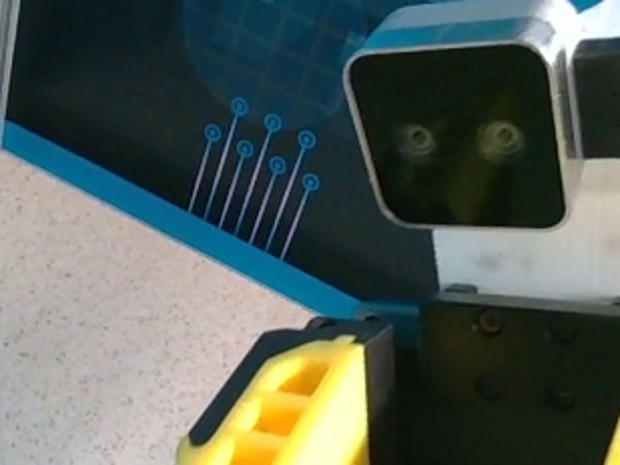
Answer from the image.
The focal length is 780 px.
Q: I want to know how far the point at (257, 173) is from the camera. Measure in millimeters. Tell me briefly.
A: Looks like 788 millimeters.
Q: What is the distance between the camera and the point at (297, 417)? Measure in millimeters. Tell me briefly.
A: Roughly 147 millimeters from the viewpoint.
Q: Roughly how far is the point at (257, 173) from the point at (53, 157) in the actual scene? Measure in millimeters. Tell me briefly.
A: Around 227 millimeters.
